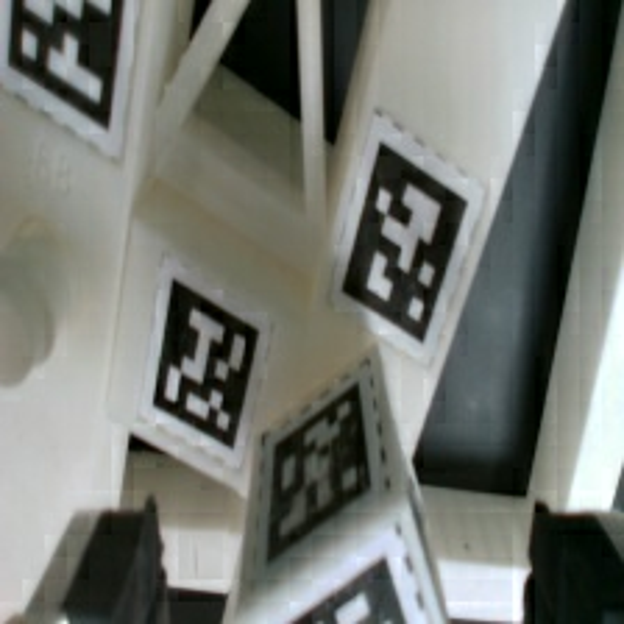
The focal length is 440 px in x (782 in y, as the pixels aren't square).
Input: Quick check: the black-and-white tag at (405,221) wider than 1 centimetre? (Y/N)
Output: Y
